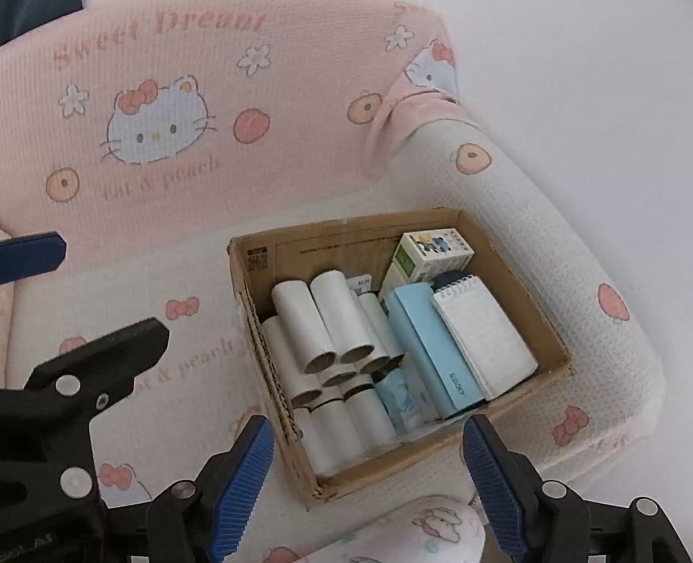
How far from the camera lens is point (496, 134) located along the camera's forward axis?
596 mm

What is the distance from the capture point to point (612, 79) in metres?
0.37

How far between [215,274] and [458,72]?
2.064 feet

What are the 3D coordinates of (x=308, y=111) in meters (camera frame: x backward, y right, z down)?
(-0.571, -0.070, -0.307)

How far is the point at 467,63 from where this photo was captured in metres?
0.60

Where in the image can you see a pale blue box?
(432, 354)

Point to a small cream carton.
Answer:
(432, 255)

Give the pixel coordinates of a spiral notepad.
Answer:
(483, 331)

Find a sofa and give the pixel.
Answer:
(183, 117)

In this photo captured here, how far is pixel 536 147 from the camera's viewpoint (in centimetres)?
53.4

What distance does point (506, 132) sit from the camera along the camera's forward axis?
577 millimetres

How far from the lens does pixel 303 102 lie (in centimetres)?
55.6

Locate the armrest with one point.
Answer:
[562,263]

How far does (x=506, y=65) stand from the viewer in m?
0.53

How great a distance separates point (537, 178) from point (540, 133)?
87 millimetres

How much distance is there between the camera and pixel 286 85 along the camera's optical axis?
520mm

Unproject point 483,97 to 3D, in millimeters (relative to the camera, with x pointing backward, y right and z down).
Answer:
(-593, 267, -380)
